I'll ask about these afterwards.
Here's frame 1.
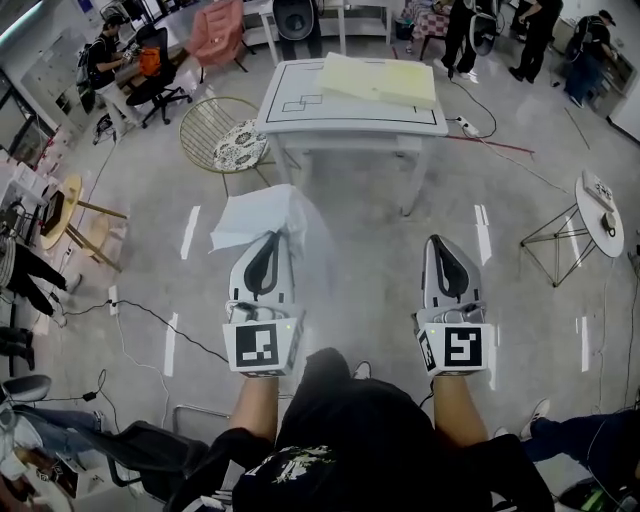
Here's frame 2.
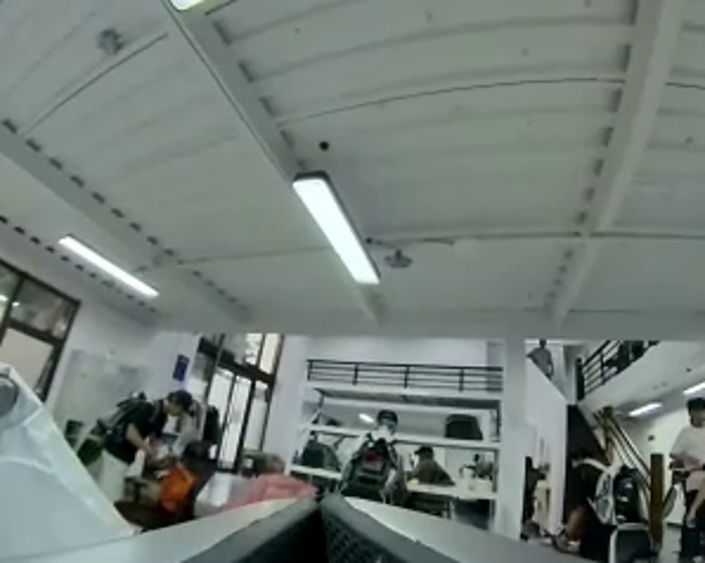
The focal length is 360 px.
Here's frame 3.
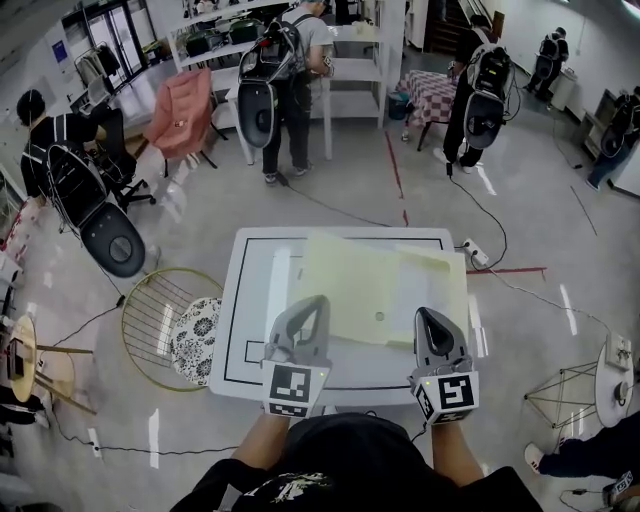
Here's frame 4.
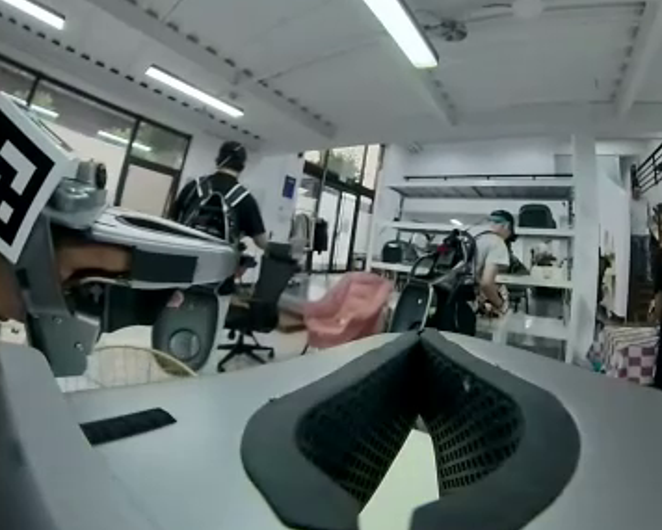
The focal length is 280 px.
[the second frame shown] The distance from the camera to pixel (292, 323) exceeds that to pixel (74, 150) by 2.27 m.
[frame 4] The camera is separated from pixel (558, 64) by 1.39 m.
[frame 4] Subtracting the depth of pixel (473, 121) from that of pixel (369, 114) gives 0.67 m.
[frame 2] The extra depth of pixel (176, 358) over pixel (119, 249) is 2.06 m.
